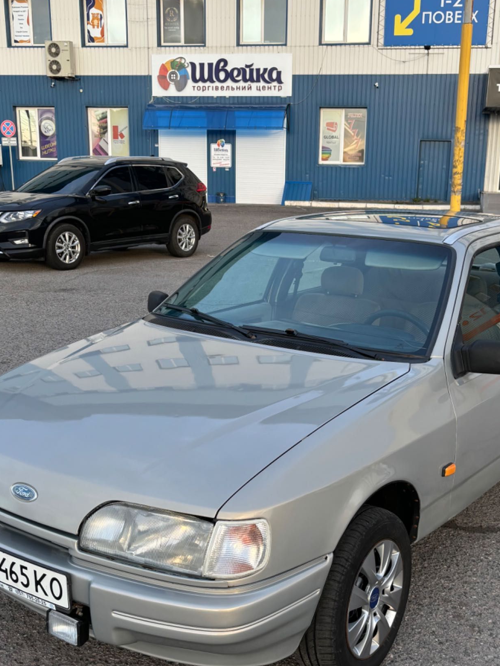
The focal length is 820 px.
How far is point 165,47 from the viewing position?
90.9 feet

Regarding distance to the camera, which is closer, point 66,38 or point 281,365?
point 281,365

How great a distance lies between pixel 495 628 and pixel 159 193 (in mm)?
11507

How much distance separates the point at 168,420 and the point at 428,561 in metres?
1.70

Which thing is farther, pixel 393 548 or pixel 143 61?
pixel 143 61

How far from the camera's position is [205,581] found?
2377 millimetres

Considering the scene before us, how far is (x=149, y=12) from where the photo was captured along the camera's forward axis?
2754 centimetres

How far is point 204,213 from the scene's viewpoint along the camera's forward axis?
1500 centimetres

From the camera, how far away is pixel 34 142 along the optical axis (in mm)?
29126

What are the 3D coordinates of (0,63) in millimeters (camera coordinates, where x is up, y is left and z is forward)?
(9008, 8377, 28829)

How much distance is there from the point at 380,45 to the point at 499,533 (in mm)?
24300

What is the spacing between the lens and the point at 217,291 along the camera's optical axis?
13.7 ft

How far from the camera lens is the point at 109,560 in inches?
97.6

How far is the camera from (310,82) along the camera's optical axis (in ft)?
88.4

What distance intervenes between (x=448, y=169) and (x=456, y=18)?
436cm

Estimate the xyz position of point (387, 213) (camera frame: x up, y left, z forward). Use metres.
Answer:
(0.65, -0.75, 4.58)

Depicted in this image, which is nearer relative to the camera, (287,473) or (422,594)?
(287,473)

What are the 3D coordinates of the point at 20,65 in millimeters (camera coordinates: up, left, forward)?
(8924, 7678, 28711)

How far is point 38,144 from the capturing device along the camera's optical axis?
29.1 meters

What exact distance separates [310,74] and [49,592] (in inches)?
1026

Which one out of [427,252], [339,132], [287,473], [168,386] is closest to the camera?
[287,473]

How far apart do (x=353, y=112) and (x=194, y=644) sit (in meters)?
26.0

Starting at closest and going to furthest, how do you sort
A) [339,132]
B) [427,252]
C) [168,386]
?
1. [168,386]
2. [427,252]
3. [339,132]
